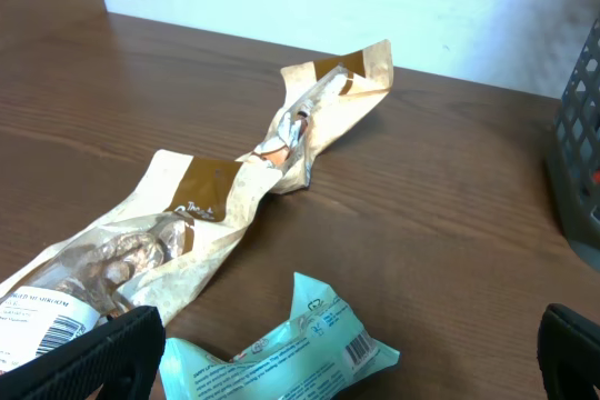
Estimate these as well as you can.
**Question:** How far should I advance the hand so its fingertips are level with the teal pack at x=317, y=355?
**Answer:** 6.2 cm

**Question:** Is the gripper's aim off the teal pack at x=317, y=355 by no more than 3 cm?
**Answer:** no

